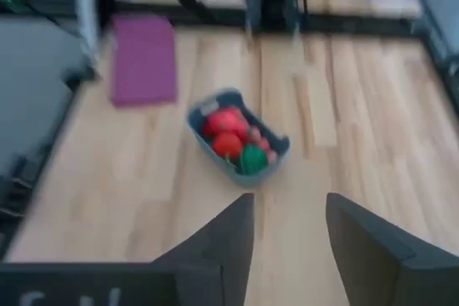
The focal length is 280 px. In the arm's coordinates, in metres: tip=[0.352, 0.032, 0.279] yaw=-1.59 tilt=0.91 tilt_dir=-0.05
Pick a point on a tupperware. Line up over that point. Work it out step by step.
Tupperware: pixel (239, 137)
Where the gripper would land: (267, 287)
Gap right in the image ≈ -0.047 m
Gap up in the image ≈ 0.209 m
Image right, in the arm's axes = (cos(yaw), sin(yaw)) = (cos(-1.59), sin(-1.59)) = (-0.019, -1.000)
Image up, in the arm's axes = (-sin(yaw), cos(yaw)) = (1.000, -0.019)
Move = gap right × image right + gap up × image up = -0.047 × (-0.019, -1.000) + 0.209 × (1.000, -0.019) = (0.210, 0.043) m
Target = tip + move = (0.352, 0.032) + (0.210, 0.043) = (0.562, 0.075) m
Distance to move = √(0.210² + 0.043²) = 0.214 m
Lined up before moving (within 0.02 m)? 0.214 ≥ 0.02, so no
